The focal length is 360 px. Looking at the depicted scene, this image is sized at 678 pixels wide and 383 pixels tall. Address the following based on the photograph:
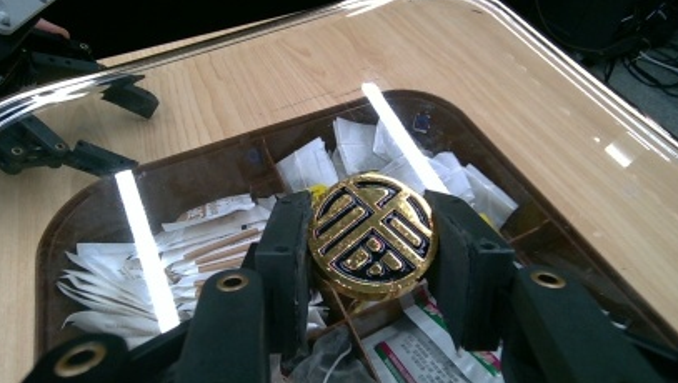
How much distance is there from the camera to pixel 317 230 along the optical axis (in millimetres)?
94

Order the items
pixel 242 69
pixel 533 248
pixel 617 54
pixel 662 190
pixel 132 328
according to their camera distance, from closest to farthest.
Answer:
pixel 132 328, pixel 533 248, pixel 662 190, pixel 242 69, pixel 617 54

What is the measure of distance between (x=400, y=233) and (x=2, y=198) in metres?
0.325

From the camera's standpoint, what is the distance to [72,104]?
33.2 centimetres

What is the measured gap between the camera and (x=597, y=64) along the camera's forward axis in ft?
4.780

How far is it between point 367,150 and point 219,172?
9.8cm

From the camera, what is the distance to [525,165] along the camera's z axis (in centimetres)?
30.0

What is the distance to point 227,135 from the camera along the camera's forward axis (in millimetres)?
311

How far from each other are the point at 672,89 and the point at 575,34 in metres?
0.477

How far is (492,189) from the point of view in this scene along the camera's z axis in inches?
8.72

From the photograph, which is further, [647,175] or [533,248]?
[647,175]

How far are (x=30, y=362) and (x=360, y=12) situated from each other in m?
0.440

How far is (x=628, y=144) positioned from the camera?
317 millimetres

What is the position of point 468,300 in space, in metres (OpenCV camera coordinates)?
(0.027, 0.022, 0.074)

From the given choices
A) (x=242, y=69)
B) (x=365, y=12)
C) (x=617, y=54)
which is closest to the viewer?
(x=242, y=69)

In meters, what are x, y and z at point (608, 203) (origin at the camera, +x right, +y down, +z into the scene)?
(0.208, 0.010, 0.279)

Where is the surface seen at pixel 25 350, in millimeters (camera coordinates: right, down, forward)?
(-184, 93, 210)

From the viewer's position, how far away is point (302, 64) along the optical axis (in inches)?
14.70

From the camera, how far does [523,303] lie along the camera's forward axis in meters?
0.064

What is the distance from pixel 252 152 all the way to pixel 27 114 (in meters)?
0.149

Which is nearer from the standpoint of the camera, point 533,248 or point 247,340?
point 247,340

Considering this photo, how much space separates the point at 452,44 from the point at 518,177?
0.245 m

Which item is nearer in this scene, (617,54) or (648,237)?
(648,237)
